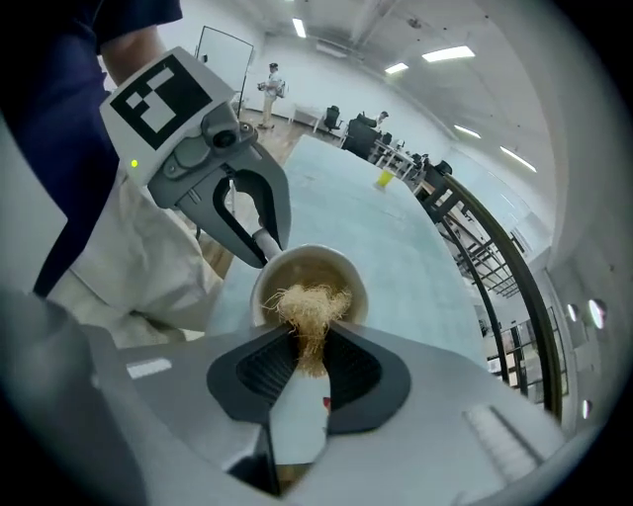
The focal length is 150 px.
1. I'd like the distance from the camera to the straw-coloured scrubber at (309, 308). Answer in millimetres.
93
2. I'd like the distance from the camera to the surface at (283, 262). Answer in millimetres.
117
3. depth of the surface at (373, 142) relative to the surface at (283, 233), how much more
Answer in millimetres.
1992
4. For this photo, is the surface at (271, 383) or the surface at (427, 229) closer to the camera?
surface at (271, 383)
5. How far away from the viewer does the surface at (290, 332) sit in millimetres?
92
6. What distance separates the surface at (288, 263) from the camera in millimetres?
121
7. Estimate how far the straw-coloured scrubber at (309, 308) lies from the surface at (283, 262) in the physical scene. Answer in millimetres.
43
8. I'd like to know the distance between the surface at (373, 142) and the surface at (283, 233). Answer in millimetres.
2904
